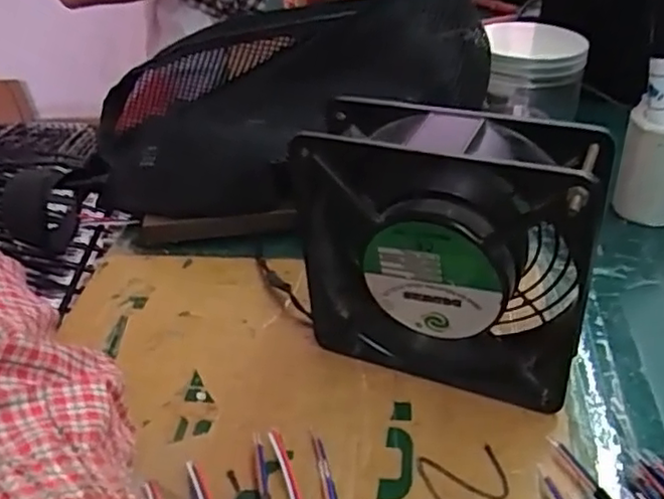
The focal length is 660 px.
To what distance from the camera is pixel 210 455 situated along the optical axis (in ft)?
0.94

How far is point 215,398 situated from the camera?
311 mm

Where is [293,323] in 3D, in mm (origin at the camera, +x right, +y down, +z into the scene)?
(-21, 39, 350)

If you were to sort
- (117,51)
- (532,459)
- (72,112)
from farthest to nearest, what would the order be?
1. (72,112)
2. (117,51)
3. (532,459)

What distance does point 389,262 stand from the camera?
0.28m

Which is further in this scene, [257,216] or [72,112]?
[72,112]

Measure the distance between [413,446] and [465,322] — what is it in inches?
2.27

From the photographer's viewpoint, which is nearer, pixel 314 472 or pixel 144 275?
pixel 314 472

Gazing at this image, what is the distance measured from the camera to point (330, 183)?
271 millimetres

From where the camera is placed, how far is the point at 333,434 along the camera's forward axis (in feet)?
0.94

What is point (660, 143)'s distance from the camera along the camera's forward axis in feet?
1.19

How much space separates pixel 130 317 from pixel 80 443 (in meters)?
0.15

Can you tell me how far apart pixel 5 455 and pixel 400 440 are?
0.16m

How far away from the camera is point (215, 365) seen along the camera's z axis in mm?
328

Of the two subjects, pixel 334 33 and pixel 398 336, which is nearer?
pixel 398 336

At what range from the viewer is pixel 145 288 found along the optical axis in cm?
37.8

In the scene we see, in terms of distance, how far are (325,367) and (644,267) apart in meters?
0.19

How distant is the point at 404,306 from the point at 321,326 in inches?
2.24

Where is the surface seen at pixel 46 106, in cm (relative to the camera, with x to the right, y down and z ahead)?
(-89.3, -44.9, 205.5)

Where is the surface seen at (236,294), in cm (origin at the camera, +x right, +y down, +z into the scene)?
(-5.4, 2.5, 37.2)

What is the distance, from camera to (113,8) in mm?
972

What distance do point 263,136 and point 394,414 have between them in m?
0.19

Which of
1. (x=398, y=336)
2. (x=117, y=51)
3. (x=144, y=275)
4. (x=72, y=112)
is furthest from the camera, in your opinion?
(x=72, y=112)
